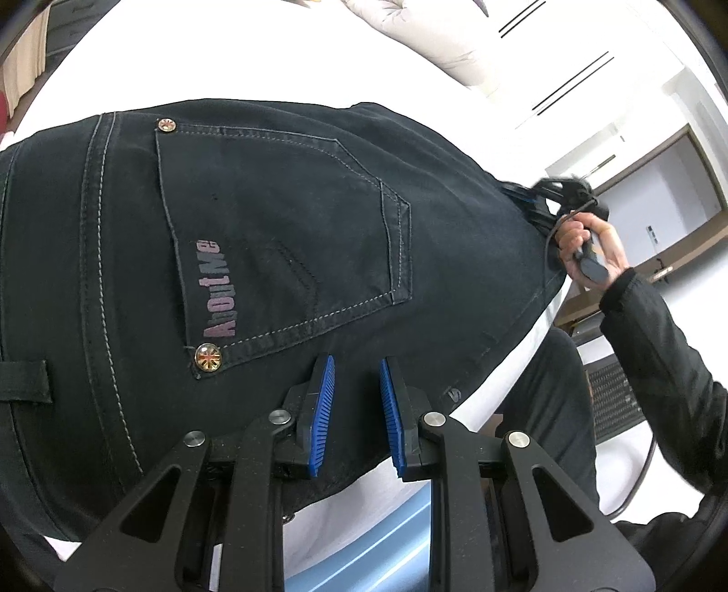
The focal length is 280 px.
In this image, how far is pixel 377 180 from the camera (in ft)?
0.607

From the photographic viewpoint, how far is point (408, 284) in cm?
16.4

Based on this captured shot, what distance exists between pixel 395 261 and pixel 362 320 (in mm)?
45

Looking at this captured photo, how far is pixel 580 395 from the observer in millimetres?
274

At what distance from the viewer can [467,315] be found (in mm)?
178

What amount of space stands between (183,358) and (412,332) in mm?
115

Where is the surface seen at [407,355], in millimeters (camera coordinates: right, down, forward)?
(26, 32, 146)

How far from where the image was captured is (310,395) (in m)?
0.085

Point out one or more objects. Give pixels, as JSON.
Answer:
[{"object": "white bed", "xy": [237, 59]}, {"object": "grey-white pillow", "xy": [437, 50]}]

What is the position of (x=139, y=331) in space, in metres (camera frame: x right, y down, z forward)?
(-0.080, 0.013, 0.080)

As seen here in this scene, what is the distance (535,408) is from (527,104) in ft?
8.640

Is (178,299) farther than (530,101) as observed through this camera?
No

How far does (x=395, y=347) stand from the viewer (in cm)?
14.4

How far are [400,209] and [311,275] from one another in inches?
3.40

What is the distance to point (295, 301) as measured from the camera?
0.410 ft

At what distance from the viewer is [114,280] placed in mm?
76

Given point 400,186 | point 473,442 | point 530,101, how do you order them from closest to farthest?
1. point 473,442
2. point 400,186
3. point 530,101

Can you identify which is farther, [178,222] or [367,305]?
[367,305]
